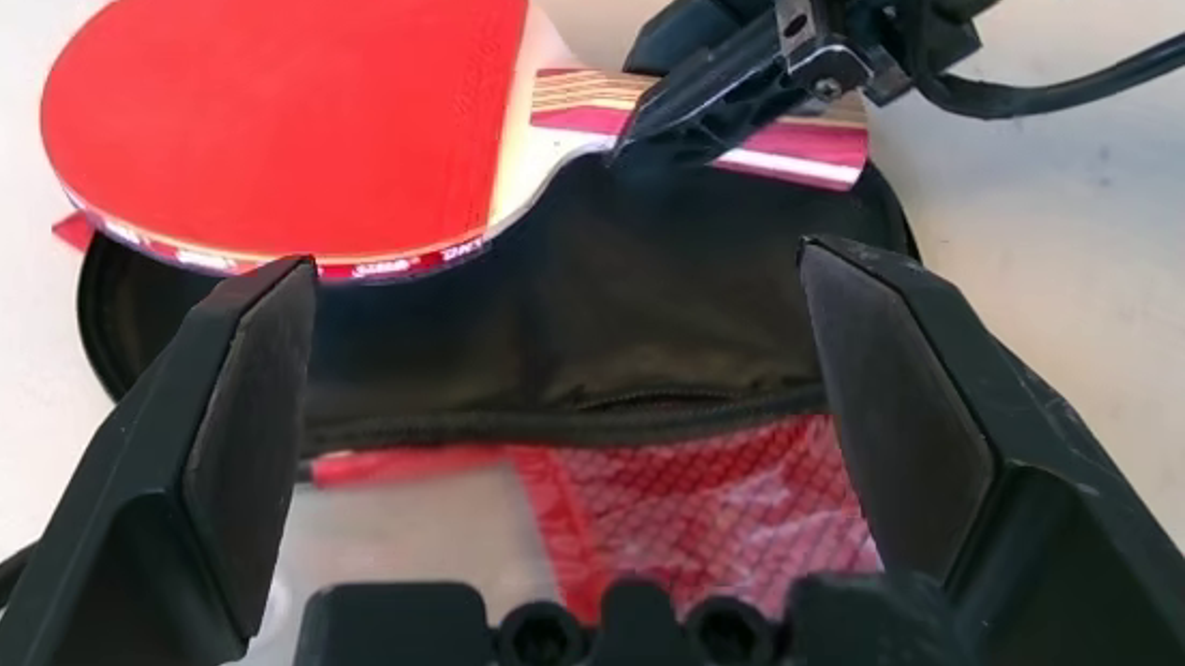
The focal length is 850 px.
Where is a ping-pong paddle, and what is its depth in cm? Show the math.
Location: (361, 108)
Edges: (44, 99), (623, 121)
Span in the image = sqrt((623 - 44)^2 + (121 - 99)^2) = 579 px
Actual span: about 16.5 cm
Depth = focal length * actual span / span in the image = 850 * 16.5 / 579 = 24.2 cm
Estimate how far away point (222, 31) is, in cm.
26.1
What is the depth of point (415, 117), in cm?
25.3
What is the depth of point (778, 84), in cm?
21.6
